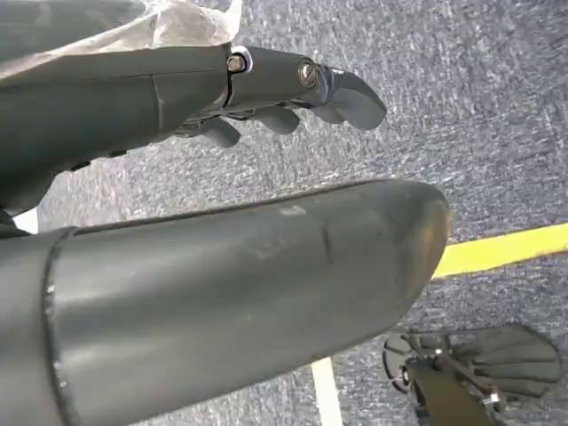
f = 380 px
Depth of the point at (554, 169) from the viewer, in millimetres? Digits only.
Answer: 478
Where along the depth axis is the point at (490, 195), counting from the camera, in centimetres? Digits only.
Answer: 51.7
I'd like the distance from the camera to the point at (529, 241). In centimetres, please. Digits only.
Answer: 49.0
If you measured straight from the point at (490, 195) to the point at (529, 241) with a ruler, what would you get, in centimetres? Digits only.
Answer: 7.5
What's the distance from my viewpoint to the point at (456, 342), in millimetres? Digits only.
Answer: 525
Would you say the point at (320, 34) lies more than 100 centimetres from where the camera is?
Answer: Nope
